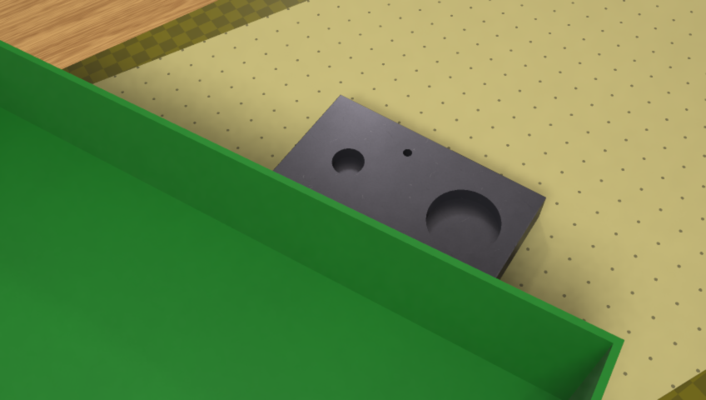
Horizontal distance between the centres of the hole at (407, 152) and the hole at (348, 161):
3.1 centimetres
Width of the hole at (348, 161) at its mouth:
1.7 centimetres
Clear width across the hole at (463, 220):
3.7 centimetres
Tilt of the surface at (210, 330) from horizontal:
0°
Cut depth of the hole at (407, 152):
0.6 centimetres
